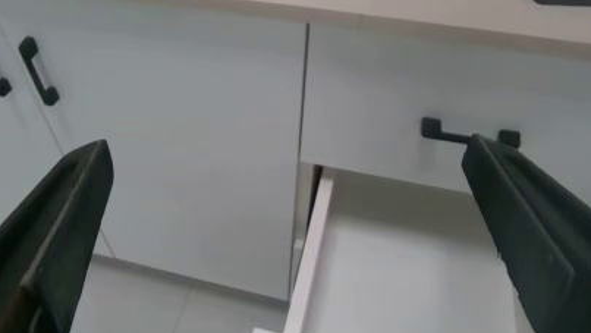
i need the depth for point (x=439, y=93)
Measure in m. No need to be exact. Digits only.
0.52
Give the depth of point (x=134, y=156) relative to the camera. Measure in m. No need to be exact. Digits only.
0.70
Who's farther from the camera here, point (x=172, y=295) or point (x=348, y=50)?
point (x=172, y=295)
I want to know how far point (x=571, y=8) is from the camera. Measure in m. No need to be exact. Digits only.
0.49
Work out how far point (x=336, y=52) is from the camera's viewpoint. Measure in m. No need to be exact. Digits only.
0.51
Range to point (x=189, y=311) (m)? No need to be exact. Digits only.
1.02
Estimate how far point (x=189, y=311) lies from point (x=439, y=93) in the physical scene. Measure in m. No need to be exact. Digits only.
0.73
